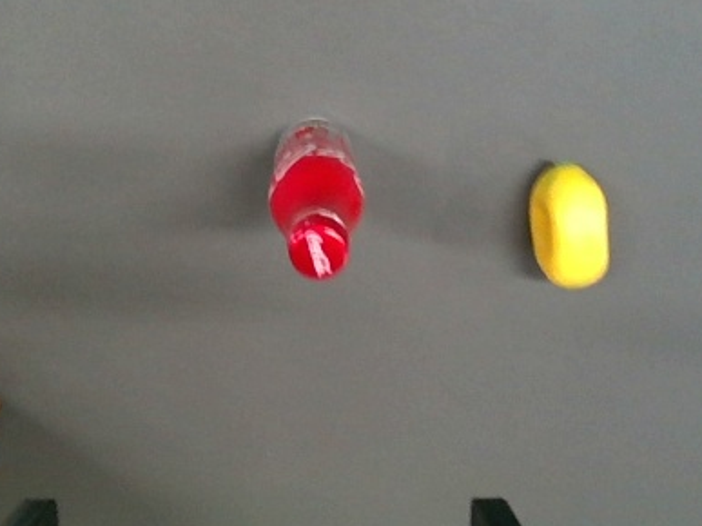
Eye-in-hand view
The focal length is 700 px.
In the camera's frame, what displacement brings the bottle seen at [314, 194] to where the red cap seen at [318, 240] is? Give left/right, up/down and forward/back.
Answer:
right 0.1 centimetres, then down 2.3 centimetres, then back 2.8 centimetres
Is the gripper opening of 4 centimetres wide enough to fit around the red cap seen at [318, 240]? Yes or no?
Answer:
yes
